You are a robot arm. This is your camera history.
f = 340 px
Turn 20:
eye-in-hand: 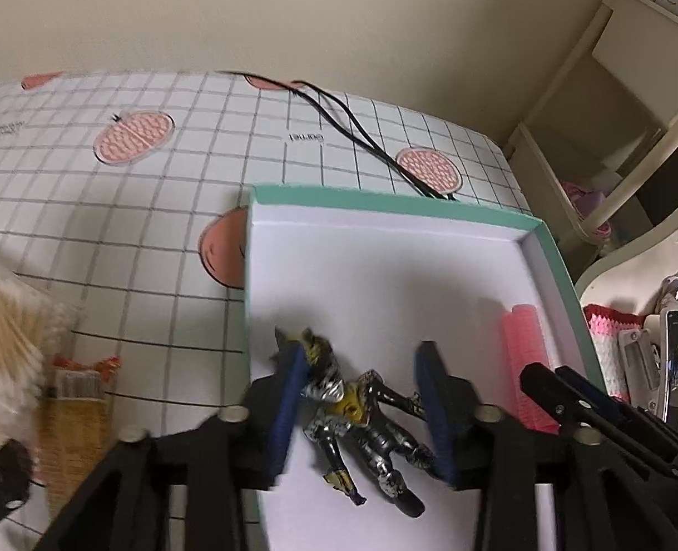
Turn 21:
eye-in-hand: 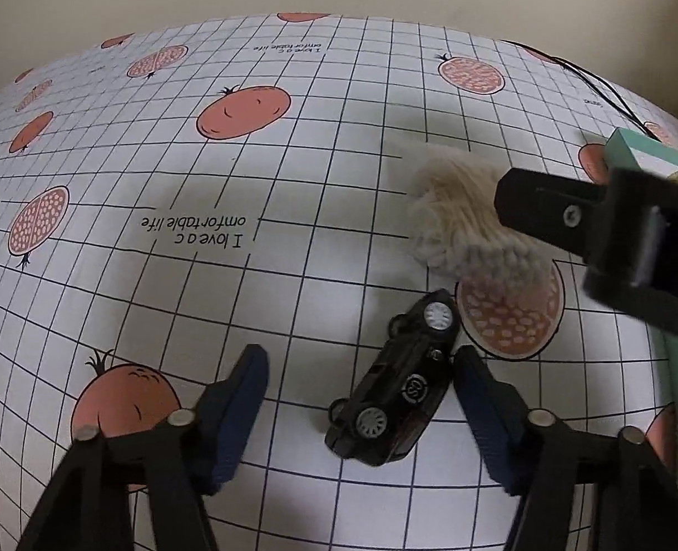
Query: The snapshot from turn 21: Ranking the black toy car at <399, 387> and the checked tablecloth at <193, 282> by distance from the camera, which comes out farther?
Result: the checked tablecloth
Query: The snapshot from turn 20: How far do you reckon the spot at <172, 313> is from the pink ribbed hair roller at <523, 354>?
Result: ~20.5 cm
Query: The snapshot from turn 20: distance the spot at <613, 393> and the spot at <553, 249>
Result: ~16.1 cm
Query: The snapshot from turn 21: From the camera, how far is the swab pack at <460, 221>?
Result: ~14.2 cm
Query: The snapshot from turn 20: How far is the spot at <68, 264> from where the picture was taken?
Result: ~15.8 cm
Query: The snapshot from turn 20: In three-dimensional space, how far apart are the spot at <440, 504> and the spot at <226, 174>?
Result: ~24.6 cm
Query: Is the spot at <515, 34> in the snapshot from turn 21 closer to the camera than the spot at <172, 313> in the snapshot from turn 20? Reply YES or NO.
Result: NO
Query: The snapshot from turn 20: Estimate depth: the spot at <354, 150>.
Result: ~27.4 cm
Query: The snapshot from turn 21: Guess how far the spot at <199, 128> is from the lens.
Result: ~21.2 cm
